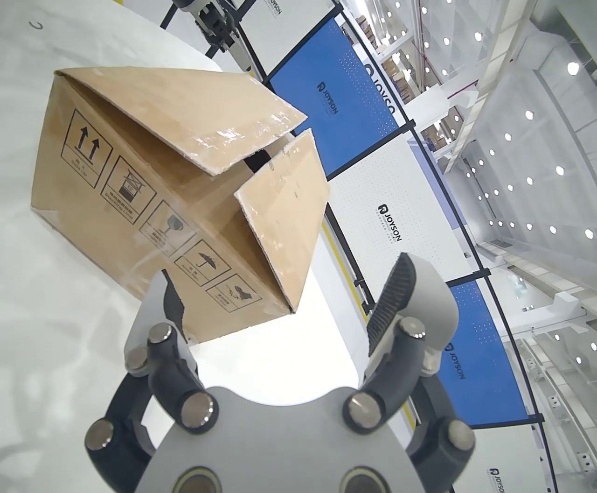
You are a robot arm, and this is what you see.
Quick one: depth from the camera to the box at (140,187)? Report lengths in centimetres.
Roughly 16.8 centimetres.

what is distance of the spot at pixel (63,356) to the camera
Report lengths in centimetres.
The spot at pixel (63,356) sits about 20.4 centimetres away.

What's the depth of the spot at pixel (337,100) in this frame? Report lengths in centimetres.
Somewhere near 228.8 centimetres.

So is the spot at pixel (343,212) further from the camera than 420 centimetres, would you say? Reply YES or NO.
NO

